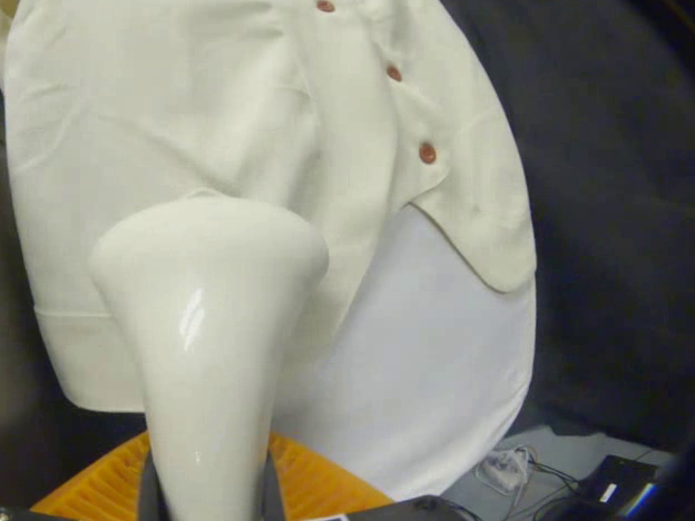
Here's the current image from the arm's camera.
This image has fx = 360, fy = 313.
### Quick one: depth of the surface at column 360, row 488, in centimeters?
Approximately 9.3 centimeters

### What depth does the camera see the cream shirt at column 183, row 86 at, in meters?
Approximately 0.171 meters

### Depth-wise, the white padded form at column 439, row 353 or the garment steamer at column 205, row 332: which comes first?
The garment steamer

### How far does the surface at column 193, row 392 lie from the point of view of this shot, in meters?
Approximately 0.095 meters

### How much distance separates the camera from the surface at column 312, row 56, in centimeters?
Approximately 22.1 centimeters

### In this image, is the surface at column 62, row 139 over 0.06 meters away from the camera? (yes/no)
Yes

